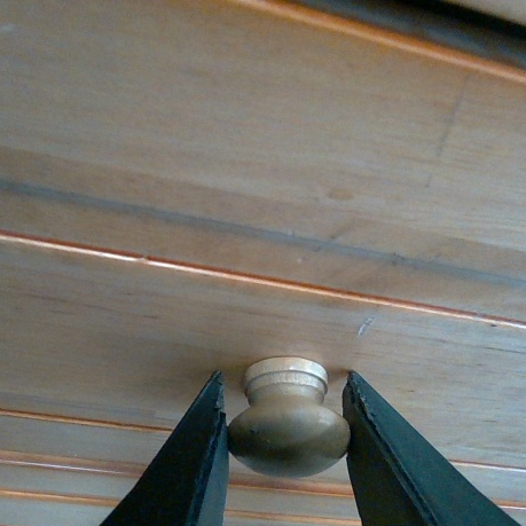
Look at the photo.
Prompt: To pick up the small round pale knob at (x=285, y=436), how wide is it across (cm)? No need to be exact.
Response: Around 2 cm, I'd say.

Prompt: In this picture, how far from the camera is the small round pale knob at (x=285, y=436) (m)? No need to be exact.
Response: Somewhere near 0.08 m.

